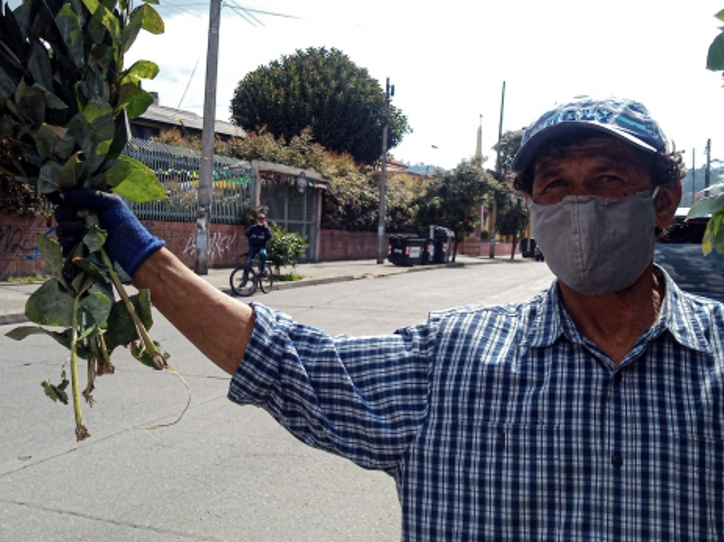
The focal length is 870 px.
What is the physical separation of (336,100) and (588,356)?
42783 mm

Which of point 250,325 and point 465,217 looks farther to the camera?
point 465,217

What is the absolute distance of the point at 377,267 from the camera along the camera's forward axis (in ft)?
96.5

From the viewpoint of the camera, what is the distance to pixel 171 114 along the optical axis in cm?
3943

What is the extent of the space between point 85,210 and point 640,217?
1.11 meters

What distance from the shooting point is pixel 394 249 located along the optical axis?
1263 inches

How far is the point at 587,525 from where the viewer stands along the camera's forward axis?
1484 mm

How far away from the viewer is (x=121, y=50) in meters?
1.61

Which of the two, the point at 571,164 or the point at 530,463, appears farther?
the point at 571,164

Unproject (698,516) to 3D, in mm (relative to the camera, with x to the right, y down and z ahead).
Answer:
(562, 409, 1465)

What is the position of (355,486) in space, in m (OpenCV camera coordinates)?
(-0.04, 1.30, 5.34)

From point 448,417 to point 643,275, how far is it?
54 centimetres

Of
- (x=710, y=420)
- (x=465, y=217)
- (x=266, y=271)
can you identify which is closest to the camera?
(x=710, y=420)

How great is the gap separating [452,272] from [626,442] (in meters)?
28.0

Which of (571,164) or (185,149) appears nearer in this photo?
(571,164)

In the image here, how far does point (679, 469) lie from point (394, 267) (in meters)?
28.9

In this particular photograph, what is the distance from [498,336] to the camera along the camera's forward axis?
170 centimetres

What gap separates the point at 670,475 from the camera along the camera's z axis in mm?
1477

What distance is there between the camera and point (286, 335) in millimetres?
1723

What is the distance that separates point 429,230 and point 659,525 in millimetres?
32878

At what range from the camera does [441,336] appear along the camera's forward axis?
5.71 ft

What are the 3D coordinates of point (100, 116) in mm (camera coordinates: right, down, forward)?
(-457, -271, 1508)

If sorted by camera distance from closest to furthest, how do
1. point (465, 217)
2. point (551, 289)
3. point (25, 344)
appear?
1. point (551, 289)
2. point (25, 344)
3. point (465, 217)
